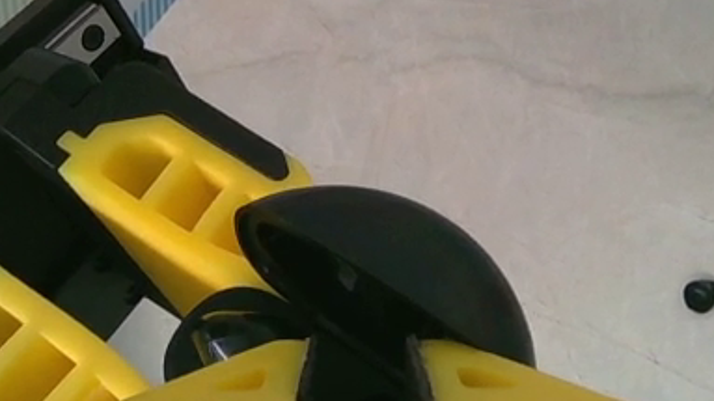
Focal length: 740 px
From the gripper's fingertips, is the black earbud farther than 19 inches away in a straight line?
no

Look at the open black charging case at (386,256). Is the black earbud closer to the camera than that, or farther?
farther

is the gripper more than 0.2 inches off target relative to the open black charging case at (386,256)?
yes

